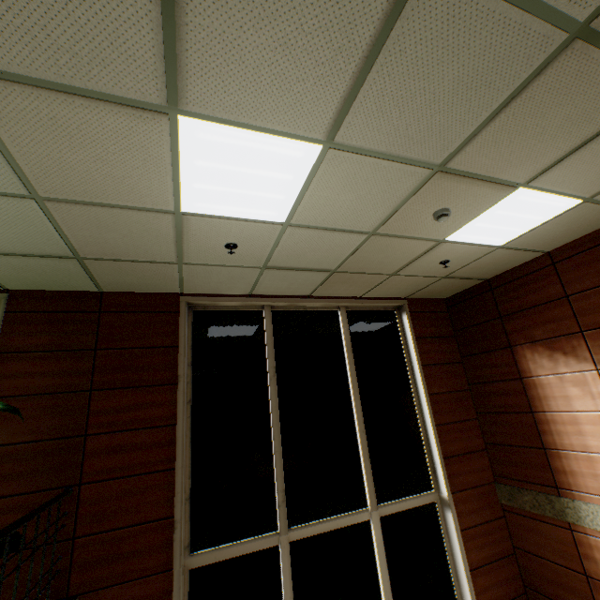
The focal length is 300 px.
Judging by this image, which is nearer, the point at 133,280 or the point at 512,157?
the point at 512,157

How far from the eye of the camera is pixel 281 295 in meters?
4.94

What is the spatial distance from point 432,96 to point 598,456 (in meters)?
4.81

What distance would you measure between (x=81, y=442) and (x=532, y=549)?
6.47 m

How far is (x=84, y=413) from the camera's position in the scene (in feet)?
11.7

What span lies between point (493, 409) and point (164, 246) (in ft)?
18.6

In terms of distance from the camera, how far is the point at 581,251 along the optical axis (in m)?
4.00

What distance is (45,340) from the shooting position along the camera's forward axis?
12.0ft

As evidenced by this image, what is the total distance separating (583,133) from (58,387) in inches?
222

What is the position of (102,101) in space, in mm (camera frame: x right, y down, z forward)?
(-1097, -1102, 1667)

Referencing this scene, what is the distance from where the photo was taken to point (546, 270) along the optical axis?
4398 mm

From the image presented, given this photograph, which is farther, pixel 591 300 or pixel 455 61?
pixel 591 300

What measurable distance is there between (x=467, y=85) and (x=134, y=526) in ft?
16.5

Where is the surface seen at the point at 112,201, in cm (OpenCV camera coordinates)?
(-151, -80, 242)

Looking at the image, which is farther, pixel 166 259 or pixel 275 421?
pixel 275 421

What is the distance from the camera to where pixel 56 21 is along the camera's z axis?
132 centimetres

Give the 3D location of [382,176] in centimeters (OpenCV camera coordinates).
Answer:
(69, -102, 248)

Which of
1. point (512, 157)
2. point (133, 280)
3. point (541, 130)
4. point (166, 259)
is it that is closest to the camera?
point (541, 130)

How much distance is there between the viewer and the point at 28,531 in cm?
308

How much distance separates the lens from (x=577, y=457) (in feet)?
13.2

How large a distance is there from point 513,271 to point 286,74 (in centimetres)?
482

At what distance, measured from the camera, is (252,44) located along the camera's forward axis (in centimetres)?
148

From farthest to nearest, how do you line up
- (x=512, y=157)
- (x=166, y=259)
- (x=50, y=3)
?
1. (x=166, y=259)
2. (x=512, y=157)
3. (x=50, y=3)
